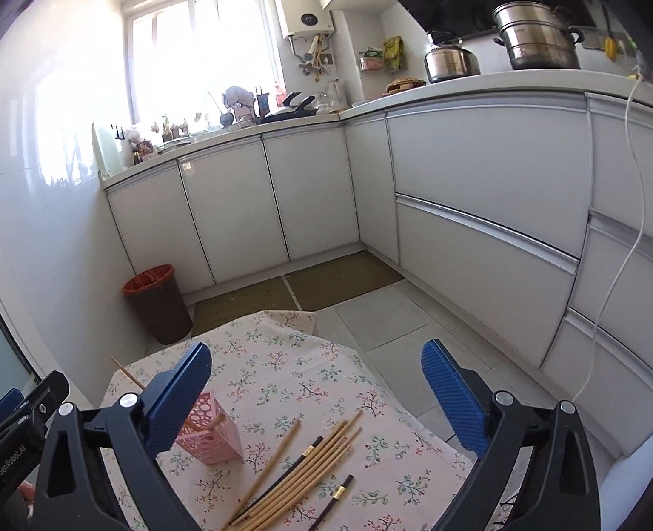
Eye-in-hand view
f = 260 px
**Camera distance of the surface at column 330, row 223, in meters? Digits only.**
1.35

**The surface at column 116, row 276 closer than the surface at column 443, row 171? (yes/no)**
No

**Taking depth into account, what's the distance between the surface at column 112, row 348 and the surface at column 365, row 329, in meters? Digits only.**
0.96

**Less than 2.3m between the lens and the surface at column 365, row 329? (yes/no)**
Yes

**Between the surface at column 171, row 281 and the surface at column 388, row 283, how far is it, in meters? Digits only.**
0.94

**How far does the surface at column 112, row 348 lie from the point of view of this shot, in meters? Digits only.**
0.69

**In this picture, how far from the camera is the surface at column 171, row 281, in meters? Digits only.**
0.95

